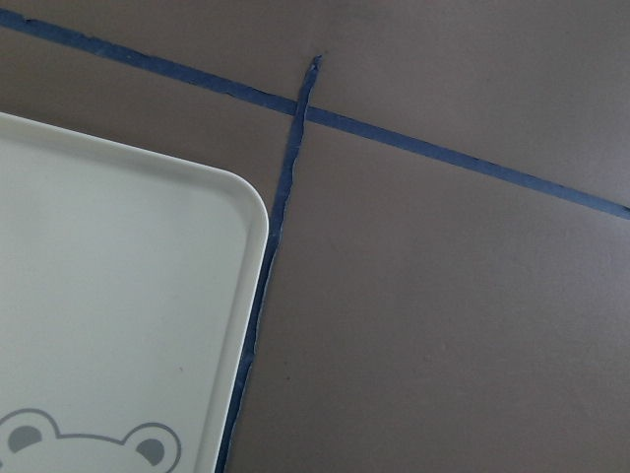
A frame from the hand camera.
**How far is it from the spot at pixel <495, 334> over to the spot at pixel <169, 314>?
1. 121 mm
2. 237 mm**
2

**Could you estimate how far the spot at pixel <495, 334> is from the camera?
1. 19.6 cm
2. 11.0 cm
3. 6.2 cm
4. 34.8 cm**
4

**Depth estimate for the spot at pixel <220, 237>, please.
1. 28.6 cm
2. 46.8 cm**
1

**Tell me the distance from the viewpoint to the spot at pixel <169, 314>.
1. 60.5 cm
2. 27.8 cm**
2

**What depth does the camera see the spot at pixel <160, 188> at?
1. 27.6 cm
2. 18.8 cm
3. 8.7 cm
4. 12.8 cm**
1

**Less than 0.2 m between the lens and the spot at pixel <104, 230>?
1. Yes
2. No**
2

